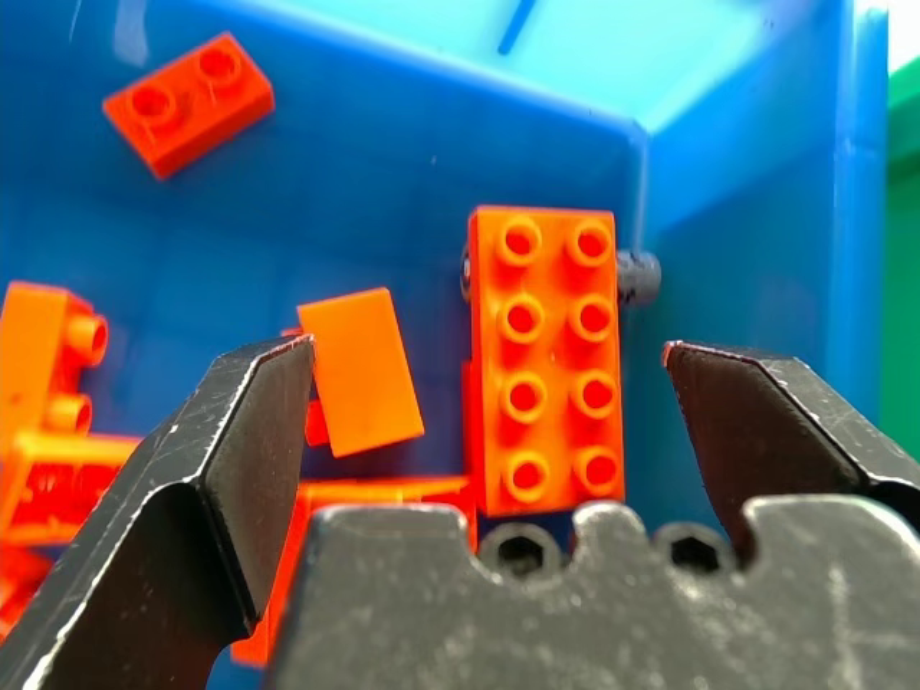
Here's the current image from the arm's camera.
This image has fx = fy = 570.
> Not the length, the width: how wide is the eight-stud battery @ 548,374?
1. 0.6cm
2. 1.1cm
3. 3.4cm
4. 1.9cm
3
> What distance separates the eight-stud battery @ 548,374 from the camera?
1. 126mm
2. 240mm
1
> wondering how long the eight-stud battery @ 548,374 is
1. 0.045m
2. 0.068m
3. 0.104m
2
